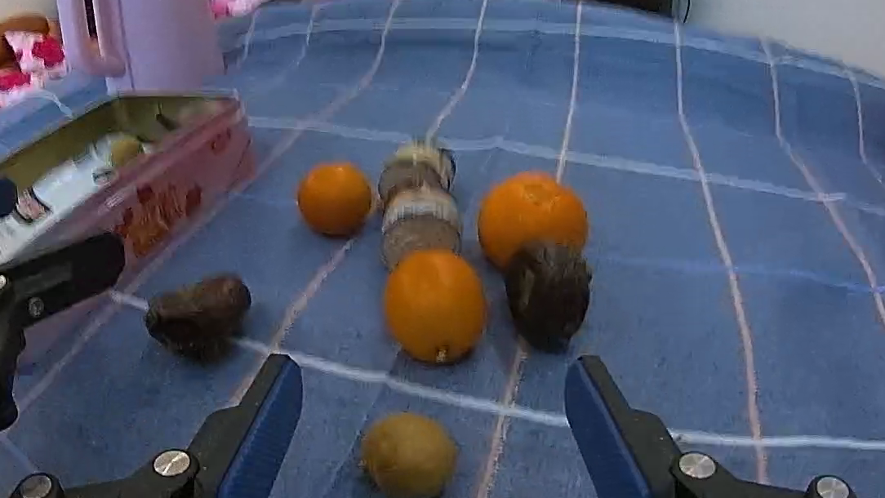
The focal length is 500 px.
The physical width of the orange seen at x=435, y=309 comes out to thirty-four millimetres.
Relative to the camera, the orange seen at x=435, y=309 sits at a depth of one hundred sixty-one millimetres.
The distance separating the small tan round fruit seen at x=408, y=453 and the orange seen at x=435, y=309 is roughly fifty-two millimetres.
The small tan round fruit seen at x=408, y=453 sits one hundred twenty-one millimetres from the camera.
